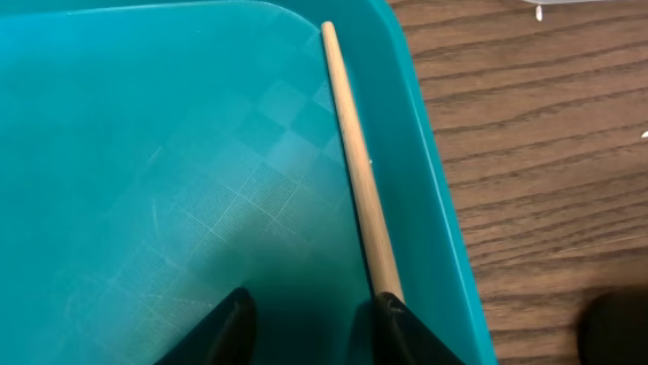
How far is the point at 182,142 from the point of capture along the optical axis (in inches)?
4.30

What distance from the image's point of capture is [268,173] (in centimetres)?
11.1

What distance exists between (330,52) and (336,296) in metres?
0.076

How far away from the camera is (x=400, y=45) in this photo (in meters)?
0.110

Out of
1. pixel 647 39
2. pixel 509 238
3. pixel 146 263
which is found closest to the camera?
pixel 146 263

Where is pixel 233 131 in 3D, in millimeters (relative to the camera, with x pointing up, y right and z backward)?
(16, -28, -112)

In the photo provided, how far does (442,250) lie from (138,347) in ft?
0.274

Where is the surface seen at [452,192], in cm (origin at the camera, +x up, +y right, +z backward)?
(-0.3, 4.2, -12.2)

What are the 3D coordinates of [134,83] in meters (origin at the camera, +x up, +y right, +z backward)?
(0.030, -0.058, -0.111)

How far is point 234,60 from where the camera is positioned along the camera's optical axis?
4.63 inches

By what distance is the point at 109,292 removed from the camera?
0.320ft

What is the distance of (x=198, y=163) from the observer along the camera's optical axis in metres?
0.109

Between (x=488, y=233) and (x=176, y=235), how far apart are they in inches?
3.76

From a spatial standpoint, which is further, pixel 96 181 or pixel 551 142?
pixel 551 142

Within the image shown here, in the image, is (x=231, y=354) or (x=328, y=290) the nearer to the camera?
(x=231, y=354)

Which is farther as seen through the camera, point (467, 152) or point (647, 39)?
point (647, 39)

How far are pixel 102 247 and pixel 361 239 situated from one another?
0.237ft

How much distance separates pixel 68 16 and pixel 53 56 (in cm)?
1.4

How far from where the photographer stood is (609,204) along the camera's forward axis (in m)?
0.130

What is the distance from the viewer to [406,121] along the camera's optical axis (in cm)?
10.8

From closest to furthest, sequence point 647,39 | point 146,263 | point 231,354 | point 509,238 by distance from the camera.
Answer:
1. point 231,354
2. point 146,263
3. point 509,238
4. point 647,39

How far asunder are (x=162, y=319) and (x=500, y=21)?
15.3 centimetres

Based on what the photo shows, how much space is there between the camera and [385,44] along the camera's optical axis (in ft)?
0.366
